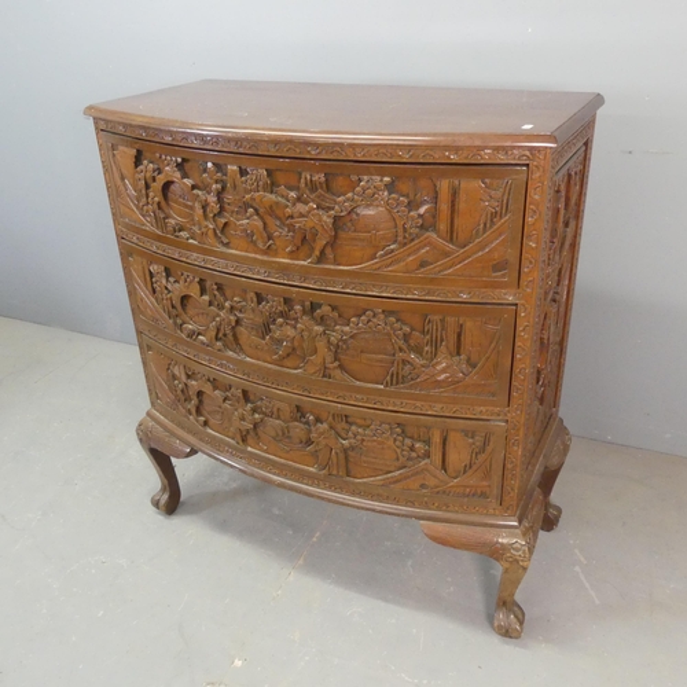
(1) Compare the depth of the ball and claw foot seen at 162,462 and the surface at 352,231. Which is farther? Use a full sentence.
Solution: Between the ball and claw foot seen at 162,462 and the surface at 352,231, the one lying at greater depth is the ball and claw foot seen at 162,462.
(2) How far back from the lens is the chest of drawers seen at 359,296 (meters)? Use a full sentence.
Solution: The distance between the camera and the chest of drawers seen at 359,296 comes out to 1.84 m.
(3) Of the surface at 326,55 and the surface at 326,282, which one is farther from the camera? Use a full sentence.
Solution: Between the surface at 326,282 and the surface at 326,55, the object deeper in the scene is the surface at 326,55.
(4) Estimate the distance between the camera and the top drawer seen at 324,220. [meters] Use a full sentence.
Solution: The range from the camera to the top drawer seen at 324,220 is 1.80 m.
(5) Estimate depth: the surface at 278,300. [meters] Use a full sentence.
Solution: The surface at 278,300 appears at a camera distance of 1.93 m.
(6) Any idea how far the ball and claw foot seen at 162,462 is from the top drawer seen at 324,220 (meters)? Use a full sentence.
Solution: Going straight from the ball and claw foot seen at 162,462 to the top drawer seen at 324,220 covers 0.88 m.
